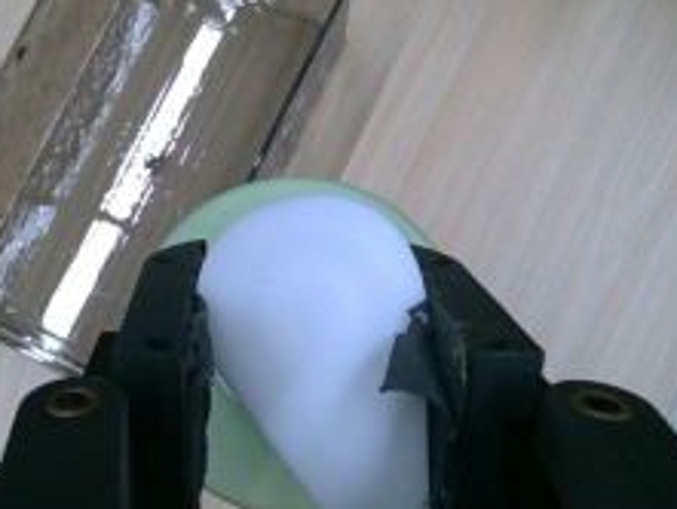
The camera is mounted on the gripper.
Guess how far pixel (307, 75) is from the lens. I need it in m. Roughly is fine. approx. 0.35 meters
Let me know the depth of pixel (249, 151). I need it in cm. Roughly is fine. approx. 42 centimeters
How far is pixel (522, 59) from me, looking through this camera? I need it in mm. approx. 432 millimeters
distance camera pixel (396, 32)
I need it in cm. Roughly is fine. approx. 43 centimeters
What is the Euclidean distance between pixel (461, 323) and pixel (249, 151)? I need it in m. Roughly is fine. approx. 0.34 meters
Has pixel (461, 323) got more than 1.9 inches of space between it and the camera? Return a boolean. true
